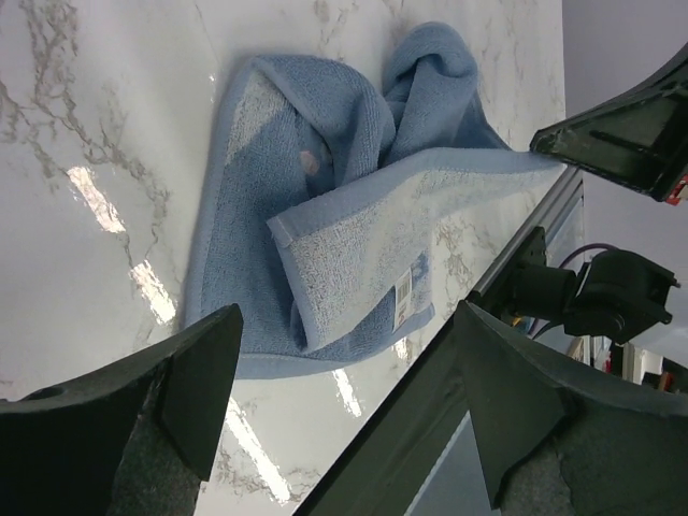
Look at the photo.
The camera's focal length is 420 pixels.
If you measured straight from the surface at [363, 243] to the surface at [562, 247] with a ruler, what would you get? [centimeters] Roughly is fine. About 53 centimeters.
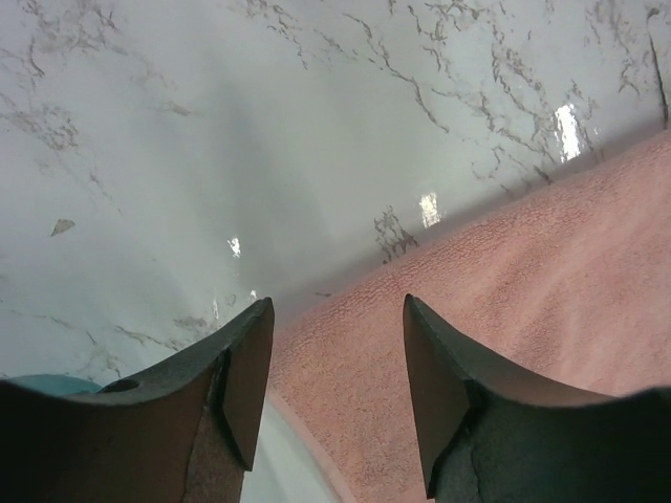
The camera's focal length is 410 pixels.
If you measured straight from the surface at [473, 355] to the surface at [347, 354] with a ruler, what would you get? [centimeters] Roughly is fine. About 13 centimeters.
